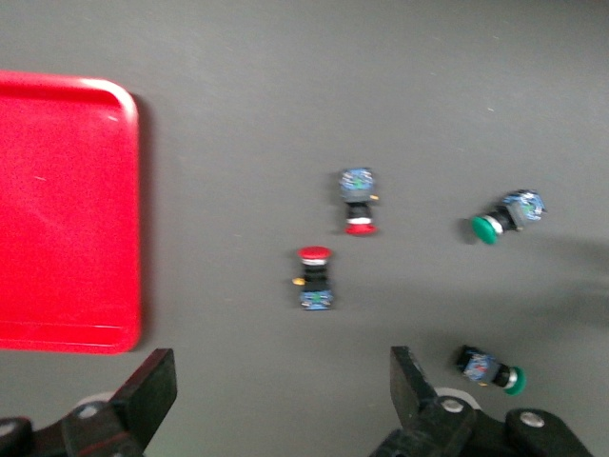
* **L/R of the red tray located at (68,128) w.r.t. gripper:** Left
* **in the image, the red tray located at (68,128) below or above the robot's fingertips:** Above
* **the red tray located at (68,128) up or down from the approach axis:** Up
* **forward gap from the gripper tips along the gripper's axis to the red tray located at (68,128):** 29.6cm
